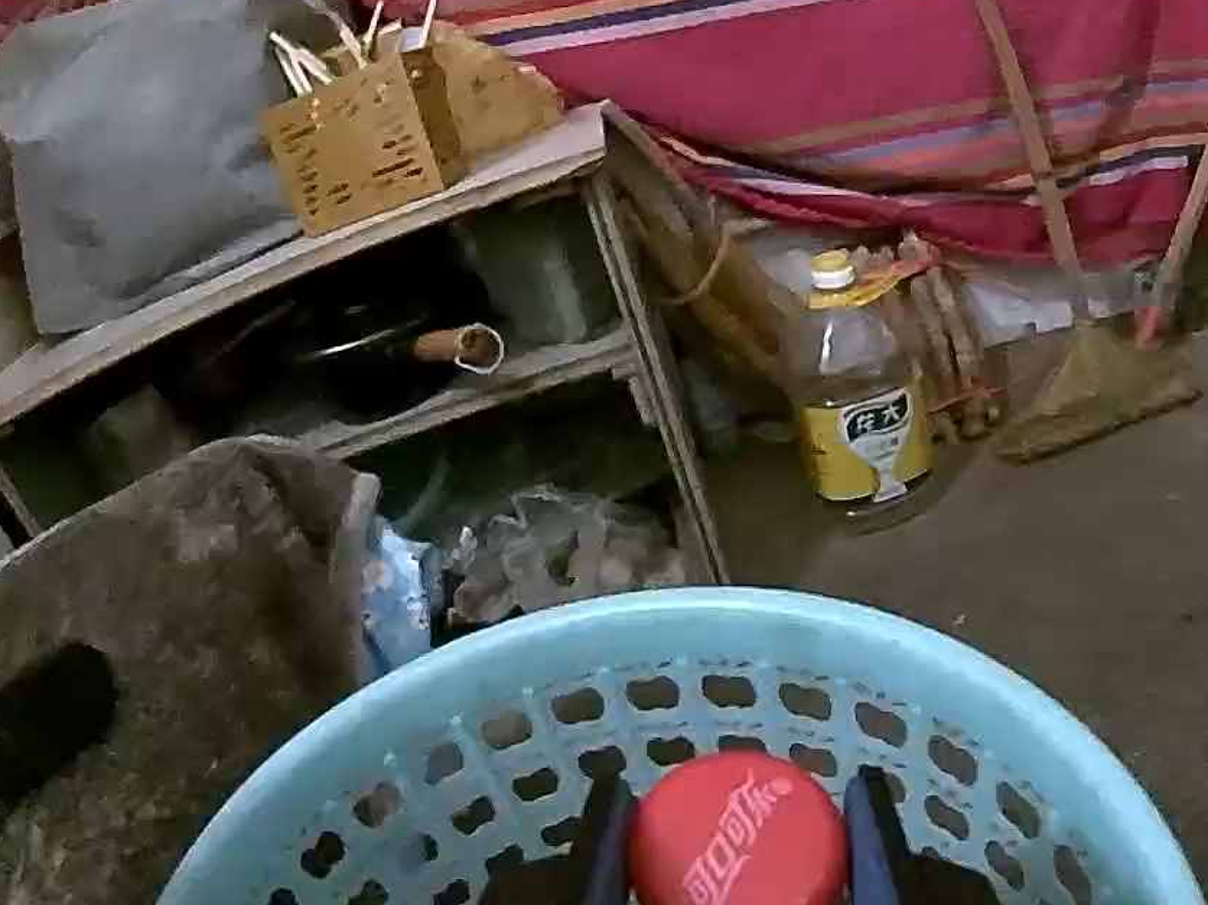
<question>Would the oil bottle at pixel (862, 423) turn out too wide for fingers spreading to 0.3 metres? Answer yes or no.</question>
<answer>no</answer>
<question>Please say whether the light blue basket at pixel (357, 847) appears left or right of the red bottle cap at pixel (733, 853) in the photo.</question>
<answer>left</answer>
<question>Keeping the camera still, which direction would the oil bottle have to move to be centred left-to-right in the image? Answer left or right.</question>
<answer>left</answer>
<question>The red bottle cap at pixel (733, 853) is where the oil bottle needs to go. Does it have to move closer to the camera or farther from the camera?</question>
<answer>closer</answer>
<question>Look at the red bottle cap at pixel (733, 853). Is the light blue basket at pixel (357, 847) closer to the camera than that, or farther?</question>
<answer>farther</answer>
